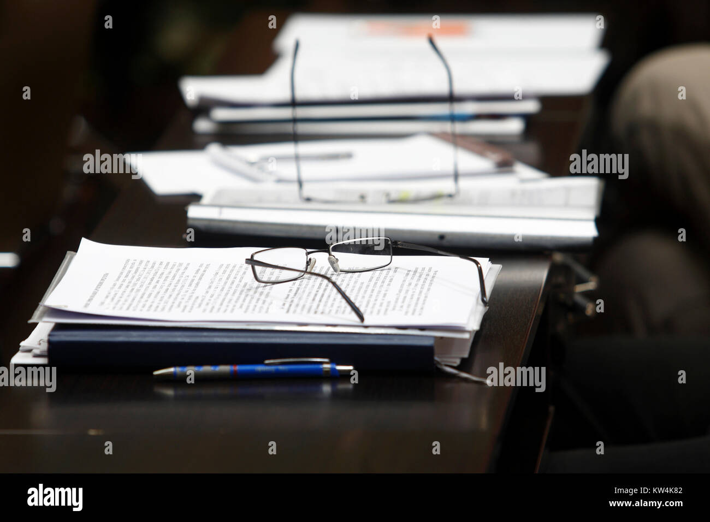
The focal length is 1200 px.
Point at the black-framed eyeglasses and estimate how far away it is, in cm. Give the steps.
Location: (340, 262)
Edges: (246, 262), (478, 262)
Apparent span = 478 - 246 = 232 px
Physical span: about 17.4 cm
Distance = focal length * physical span / apparent span = 1200 * 17.4 / 232 = 90.0 cm
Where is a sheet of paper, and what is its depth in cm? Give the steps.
Location: (291, 328)
Edges: (42, 318), (483, 314)
Apparent span = sqrt((483 - 42)^2 + (318 - 314)^2) = 441 px
Physical span: about 30.3 cm
Distance = focal length * physical span / apparent span = 1200 * 30.3 / 441 = 82.4 cm
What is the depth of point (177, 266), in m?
0.893
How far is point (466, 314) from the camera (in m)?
0.813
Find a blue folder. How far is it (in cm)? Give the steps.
Location: (229, 346)
Edges: (47, 346), (431, 349)
Apparent span = sqrt((431 - 47)^2 + (349 - 346)^2) = 384 px
Physical span: about 26.0 cm
Distance = focal length * physical span / apparent span = 1200 * 26.0 / 384 = 81.2 cm
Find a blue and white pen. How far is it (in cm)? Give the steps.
Location: (258, 370)
Edges: (153, 374), (351, 367)
Apparent span = sqrt((351 - 153)^2 + (374 - 367)^2) = 198 px
Physical span: about 13.5 cm
Distance = focal length * physical span / apparent span = 1200 * 13.5 / 198 = 81.8 cm
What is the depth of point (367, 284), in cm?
86.1
